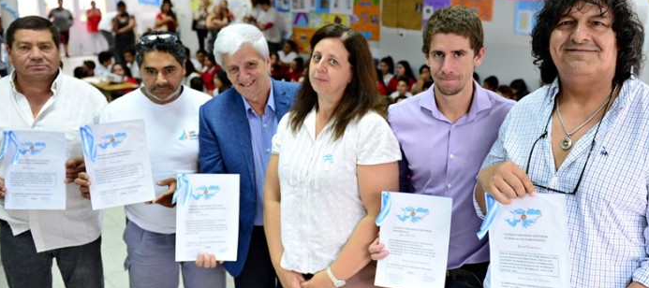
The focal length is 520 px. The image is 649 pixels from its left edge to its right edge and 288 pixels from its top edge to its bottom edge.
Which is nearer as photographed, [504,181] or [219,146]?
[504,181]

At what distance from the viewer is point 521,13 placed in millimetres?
6156

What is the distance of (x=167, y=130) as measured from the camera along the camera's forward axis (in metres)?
2.22

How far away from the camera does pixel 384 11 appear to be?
7945 mm

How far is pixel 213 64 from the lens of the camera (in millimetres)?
8760

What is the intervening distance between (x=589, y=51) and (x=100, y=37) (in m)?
16.5

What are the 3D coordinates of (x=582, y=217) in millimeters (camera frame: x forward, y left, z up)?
(1265, -641, -183)

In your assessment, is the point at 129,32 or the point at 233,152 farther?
the point at 129,32

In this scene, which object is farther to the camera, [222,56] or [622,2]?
[222,56]

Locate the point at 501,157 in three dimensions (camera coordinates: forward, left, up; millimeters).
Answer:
(1497, -518, -40)

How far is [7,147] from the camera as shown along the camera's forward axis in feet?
7.23

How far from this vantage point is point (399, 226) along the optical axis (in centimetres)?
164

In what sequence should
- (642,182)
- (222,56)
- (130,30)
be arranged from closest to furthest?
1. (642,182)
2. (222,56)
3. (130,30)

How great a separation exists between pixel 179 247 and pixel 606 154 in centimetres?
155

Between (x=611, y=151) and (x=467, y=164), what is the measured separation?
57cm

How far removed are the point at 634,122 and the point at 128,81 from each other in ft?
26.9

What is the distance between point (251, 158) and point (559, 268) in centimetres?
124

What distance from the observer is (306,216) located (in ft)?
5.82

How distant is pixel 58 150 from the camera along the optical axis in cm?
223

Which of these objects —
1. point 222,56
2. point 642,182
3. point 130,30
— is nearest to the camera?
point 642,182

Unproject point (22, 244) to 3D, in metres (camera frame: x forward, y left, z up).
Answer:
(2.41, 1.33, -0.44)

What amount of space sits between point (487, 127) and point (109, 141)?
1.46 metres

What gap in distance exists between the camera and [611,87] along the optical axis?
129 cm
